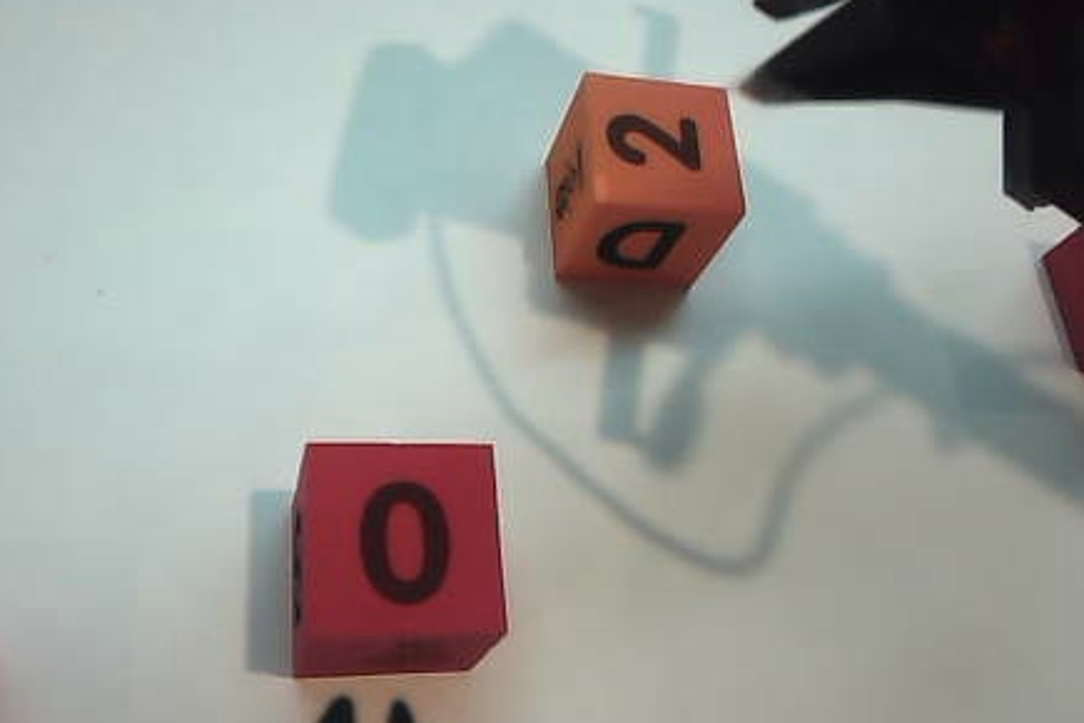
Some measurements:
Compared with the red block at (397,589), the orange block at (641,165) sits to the right in the photo.
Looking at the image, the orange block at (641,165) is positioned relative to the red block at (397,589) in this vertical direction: up.
